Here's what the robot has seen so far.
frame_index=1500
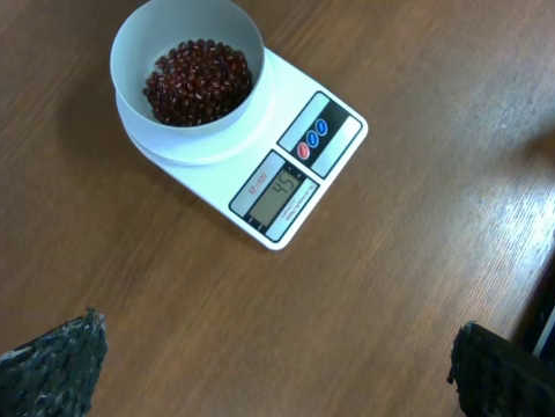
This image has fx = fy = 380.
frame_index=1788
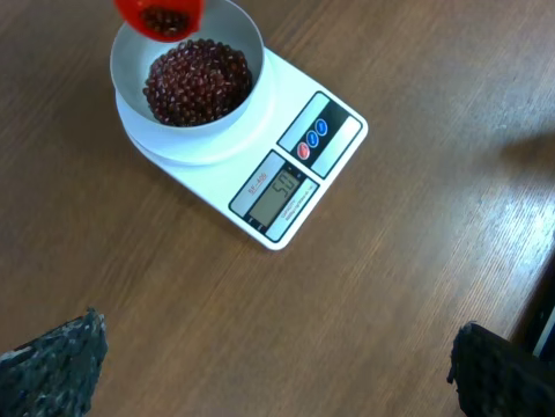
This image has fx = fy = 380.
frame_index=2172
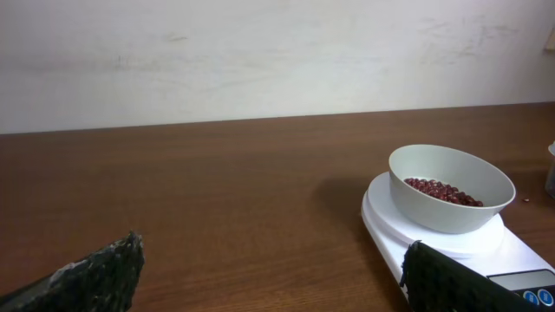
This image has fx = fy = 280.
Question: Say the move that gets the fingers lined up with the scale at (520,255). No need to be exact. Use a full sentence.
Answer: The gripper is lined up with the scale at (520,255) once it moves 25 cm to the right and 14 cm down.

